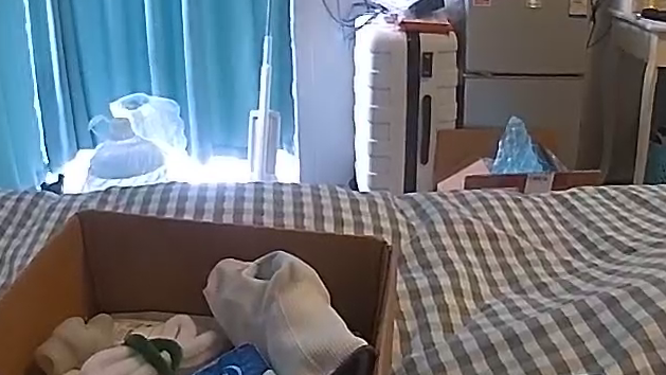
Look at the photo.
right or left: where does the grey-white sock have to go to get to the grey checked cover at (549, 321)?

right

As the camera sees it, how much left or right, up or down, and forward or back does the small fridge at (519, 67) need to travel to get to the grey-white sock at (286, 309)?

left 700 millimetres, then down 416 millimetres, then back 1484 millimetres

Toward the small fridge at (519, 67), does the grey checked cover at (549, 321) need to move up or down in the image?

up

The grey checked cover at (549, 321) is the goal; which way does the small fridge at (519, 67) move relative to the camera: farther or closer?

closer

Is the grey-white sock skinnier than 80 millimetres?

yes

